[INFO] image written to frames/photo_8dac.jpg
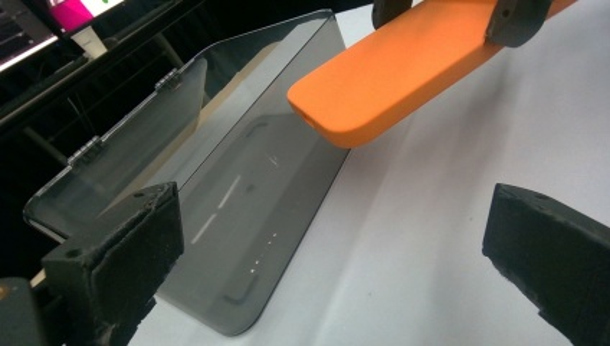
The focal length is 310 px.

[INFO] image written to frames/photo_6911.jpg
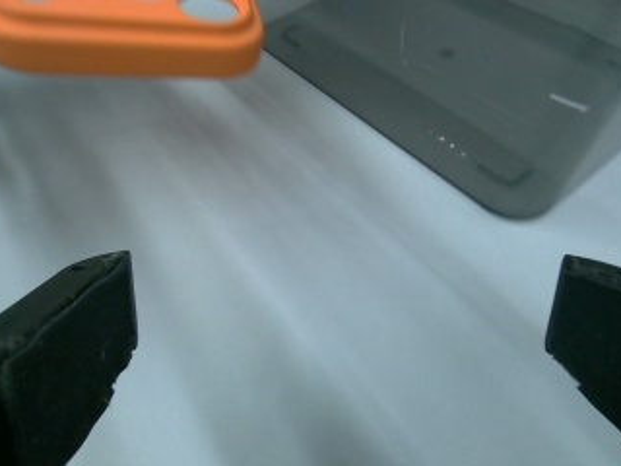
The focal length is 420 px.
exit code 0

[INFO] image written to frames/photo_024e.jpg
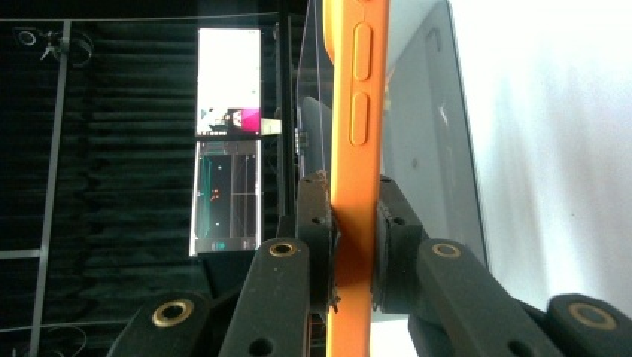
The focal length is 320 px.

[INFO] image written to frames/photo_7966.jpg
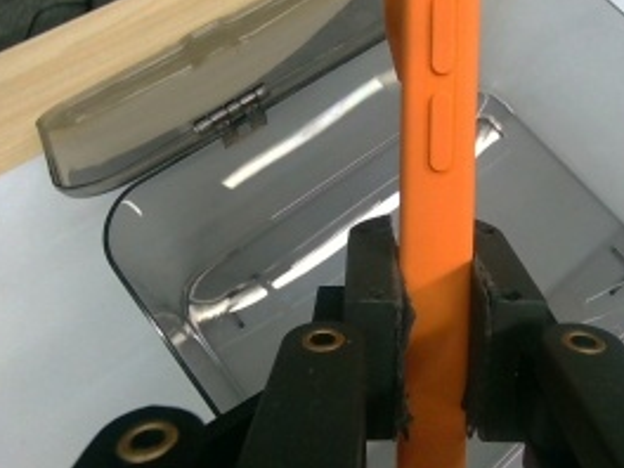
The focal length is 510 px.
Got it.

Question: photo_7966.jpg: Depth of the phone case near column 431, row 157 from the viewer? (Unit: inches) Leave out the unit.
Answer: 3.2

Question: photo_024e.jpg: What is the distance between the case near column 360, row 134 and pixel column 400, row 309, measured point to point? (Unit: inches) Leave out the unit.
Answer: 1.8

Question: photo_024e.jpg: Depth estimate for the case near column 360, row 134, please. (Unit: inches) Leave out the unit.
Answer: 3.4

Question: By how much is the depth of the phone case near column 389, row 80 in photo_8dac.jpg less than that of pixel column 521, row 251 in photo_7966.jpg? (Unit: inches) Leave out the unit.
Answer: 4.8

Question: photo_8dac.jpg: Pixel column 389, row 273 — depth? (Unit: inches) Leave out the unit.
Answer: 7.1

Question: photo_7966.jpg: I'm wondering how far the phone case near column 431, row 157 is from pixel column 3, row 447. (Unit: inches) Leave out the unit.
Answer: 9.9

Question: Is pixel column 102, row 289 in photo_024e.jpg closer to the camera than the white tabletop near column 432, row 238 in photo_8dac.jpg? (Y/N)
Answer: N.

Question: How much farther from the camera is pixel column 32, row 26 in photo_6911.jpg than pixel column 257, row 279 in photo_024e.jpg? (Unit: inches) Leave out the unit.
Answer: 1.4

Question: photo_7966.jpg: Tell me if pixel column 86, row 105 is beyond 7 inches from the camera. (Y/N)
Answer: Y.

